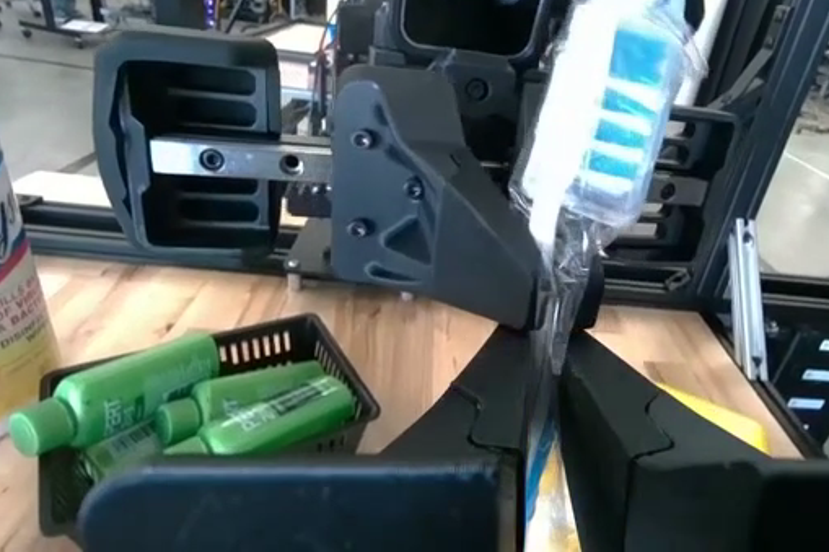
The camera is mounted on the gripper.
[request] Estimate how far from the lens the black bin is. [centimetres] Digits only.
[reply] 36.8
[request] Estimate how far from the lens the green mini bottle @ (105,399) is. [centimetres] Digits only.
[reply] 26.1
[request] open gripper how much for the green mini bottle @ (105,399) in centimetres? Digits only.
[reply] 3.5
